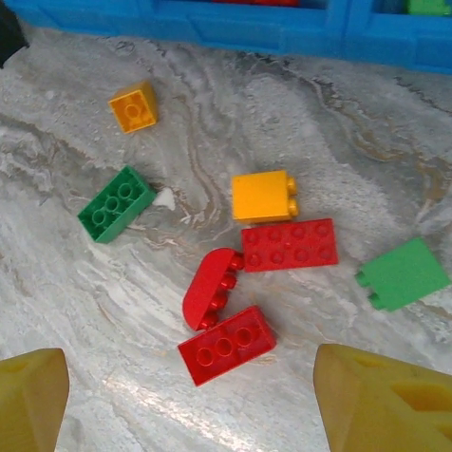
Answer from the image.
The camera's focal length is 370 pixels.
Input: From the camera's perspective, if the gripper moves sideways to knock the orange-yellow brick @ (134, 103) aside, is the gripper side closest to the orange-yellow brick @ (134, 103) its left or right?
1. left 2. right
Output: 1. left
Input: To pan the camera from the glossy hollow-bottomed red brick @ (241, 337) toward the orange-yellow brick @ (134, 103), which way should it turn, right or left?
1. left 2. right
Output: 1. left
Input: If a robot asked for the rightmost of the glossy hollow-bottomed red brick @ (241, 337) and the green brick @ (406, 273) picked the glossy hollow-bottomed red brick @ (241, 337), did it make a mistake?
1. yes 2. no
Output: 1. yes
